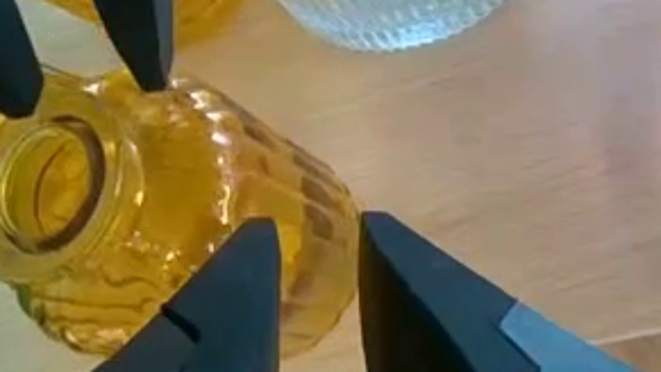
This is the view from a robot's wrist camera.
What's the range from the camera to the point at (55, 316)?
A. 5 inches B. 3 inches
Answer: A
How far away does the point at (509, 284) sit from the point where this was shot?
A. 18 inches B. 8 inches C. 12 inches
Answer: B
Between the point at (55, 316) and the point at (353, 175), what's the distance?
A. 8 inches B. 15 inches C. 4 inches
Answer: C
